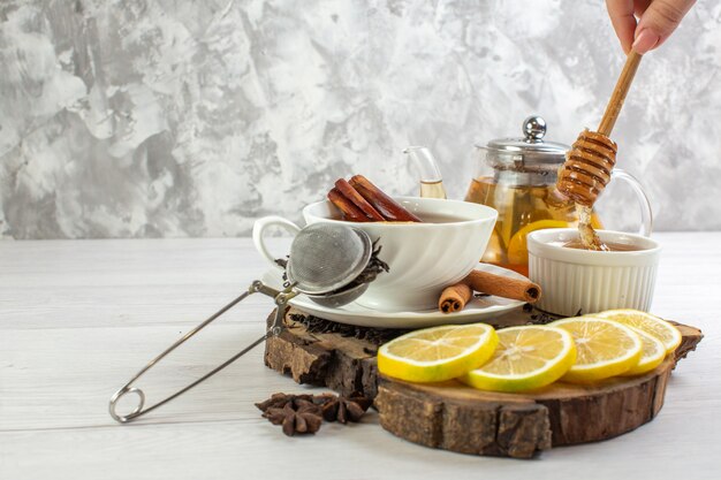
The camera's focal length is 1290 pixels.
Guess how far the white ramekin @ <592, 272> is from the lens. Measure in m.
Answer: 0.721 m
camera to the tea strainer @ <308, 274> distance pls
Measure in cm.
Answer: 65.8 cm
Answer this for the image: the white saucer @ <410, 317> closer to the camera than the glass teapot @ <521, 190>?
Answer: yes
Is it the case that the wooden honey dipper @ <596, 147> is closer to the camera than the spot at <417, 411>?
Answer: no
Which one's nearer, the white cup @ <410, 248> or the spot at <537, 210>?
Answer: the white cup @ <410, 248>
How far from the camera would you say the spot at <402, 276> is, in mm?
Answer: 688 mm
